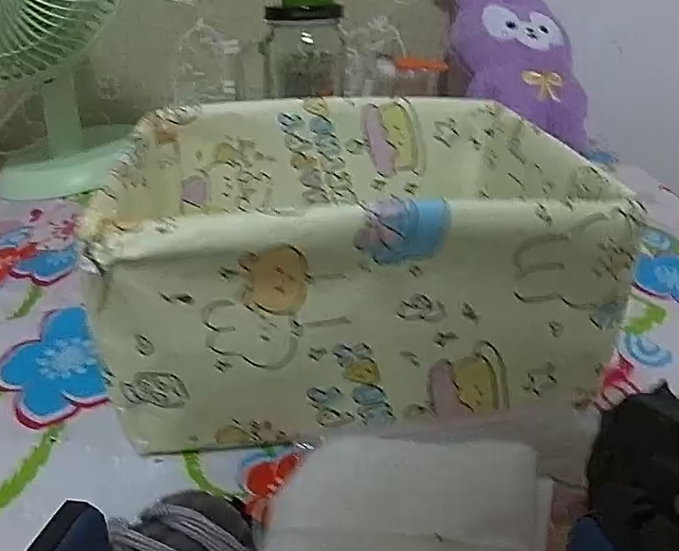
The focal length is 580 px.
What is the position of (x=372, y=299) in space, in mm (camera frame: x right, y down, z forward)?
(11, 8, 188)

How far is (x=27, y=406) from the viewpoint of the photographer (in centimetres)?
23.8

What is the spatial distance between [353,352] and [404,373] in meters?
0.023

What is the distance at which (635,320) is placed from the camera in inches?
11.73

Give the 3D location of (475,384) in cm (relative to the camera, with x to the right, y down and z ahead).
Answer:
(5.1, 4.1, 21.4)

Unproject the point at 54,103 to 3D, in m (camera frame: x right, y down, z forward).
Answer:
(-0.268, -0.170, 0.491)

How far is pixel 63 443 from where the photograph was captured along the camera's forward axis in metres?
0.219

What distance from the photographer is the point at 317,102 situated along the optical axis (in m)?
0.303

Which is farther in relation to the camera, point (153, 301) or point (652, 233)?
point (652, 233)

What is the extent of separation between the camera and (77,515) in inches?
3.79

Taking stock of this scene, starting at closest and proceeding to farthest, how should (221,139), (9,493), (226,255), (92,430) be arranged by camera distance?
1. (226,255)
2. (9,493)
3. (92,430)
4. (221,139)

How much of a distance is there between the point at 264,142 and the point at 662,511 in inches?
10.44

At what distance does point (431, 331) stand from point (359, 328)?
0.026m

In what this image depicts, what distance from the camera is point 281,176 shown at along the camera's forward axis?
0.314m

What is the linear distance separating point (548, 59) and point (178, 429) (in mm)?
528

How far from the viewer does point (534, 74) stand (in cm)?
54.4

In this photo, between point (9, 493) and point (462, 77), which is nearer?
point (9, 493)

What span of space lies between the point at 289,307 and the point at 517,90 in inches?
17.85

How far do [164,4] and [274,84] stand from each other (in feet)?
0.651

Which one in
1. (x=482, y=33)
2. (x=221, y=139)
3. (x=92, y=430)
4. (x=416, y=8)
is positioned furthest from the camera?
(x=416, y=8)

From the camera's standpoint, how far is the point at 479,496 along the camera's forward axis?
0.131 meters

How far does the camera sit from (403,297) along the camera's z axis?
19.0cm

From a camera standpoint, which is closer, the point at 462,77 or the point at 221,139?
the point at 221,139
